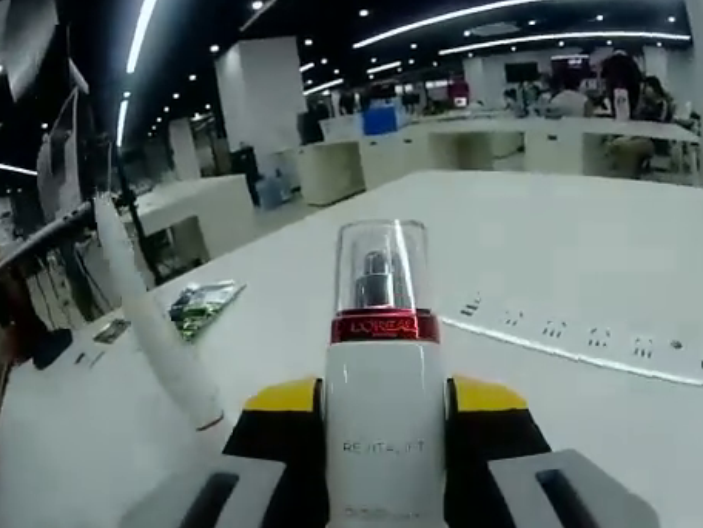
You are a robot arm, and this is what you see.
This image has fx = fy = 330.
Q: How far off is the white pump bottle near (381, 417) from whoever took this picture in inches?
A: 3.5 inches.
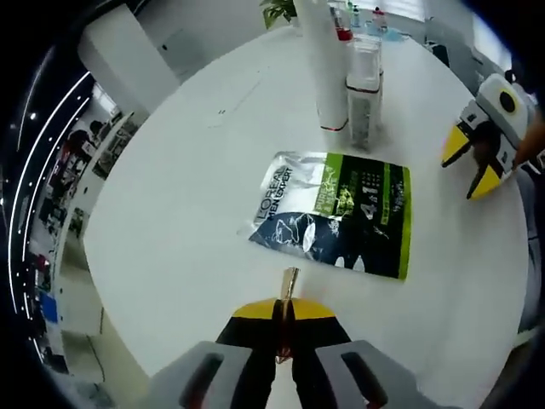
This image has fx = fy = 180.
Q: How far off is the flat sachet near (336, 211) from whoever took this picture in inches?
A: 6.0 inches.
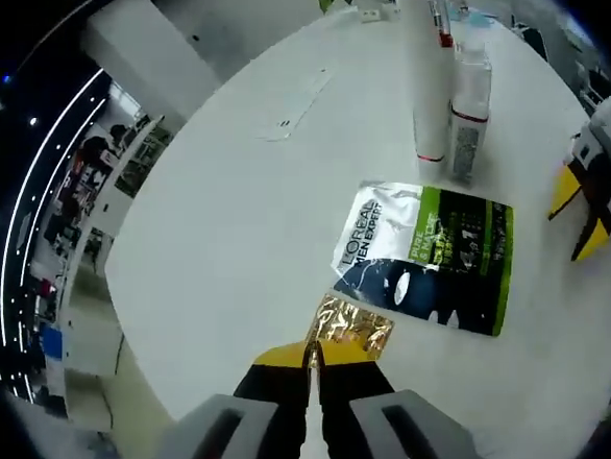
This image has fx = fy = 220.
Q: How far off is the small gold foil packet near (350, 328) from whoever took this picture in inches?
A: 6.1 inches.
